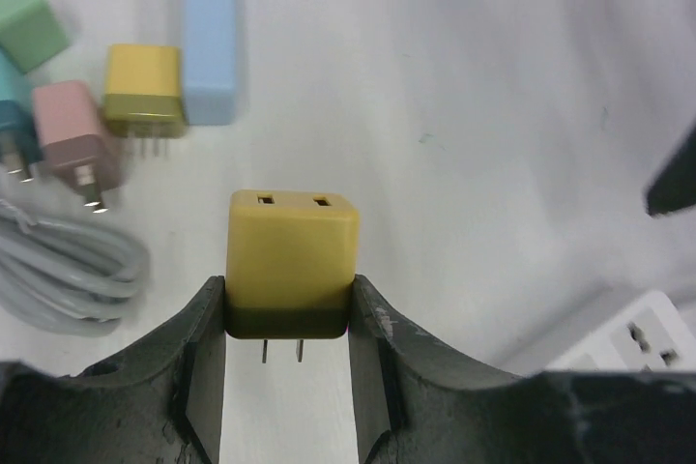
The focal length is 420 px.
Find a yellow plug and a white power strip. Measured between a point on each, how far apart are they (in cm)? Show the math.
Yellow plug: pixel (294, 227), depth ≈ 12.2 cm
White power strip: pixel (626, 333), depth ≈ 22.8 cm
Gap across the image ≈ 19.1 cm
Depth gap = 22.8 - 12.2 = 10.6 cm
Distance = √(gap across the image² + depth gap²) = √(19.1² + 10.6²) = 21.8 cm
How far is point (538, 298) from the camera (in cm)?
25.7
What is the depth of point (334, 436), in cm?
22.5
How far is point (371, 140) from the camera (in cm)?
26.2
